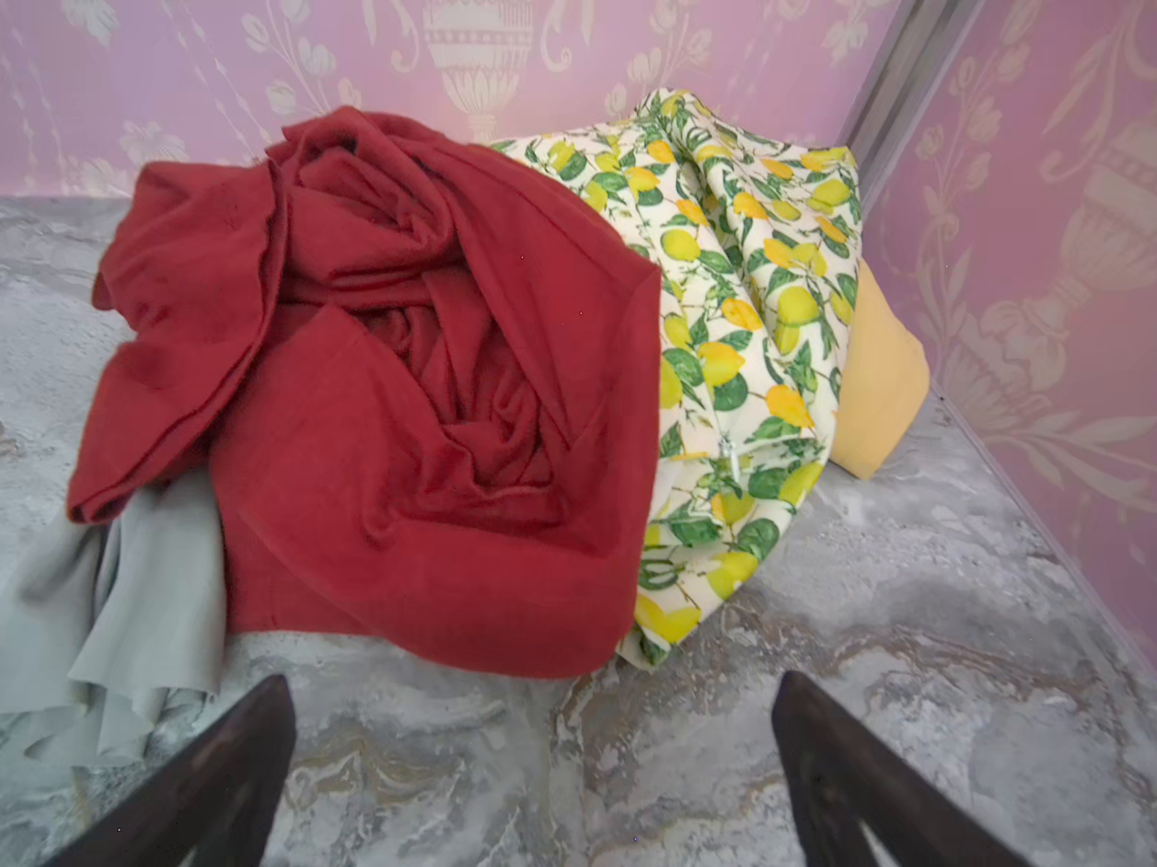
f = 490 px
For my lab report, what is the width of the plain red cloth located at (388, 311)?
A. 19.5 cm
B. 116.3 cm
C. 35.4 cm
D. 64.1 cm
A.
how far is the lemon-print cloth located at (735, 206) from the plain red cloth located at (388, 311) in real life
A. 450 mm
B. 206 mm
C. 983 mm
B.
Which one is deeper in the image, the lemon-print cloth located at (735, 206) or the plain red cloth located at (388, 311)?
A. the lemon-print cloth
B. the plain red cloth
A.
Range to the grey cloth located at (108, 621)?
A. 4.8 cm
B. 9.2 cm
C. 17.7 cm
C.
